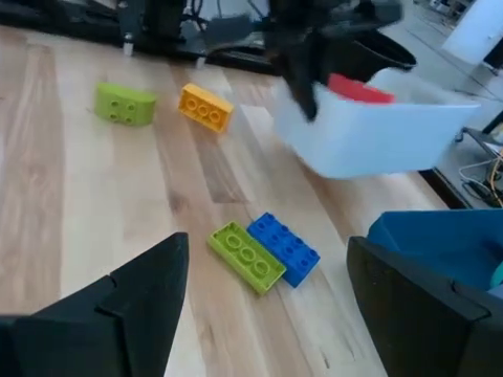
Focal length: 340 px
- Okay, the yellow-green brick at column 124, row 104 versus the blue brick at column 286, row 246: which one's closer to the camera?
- The blue brick
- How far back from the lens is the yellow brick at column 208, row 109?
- Approx. 40.6 centimeters
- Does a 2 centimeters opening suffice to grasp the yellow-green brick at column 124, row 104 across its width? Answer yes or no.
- No
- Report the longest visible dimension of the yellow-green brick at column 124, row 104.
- Approx. 5.8 centimeters
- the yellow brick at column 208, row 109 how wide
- Approx. 3.6 centimeters
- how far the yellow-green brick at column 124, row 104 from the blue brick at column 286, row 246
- Approx. 21.8 centimeters
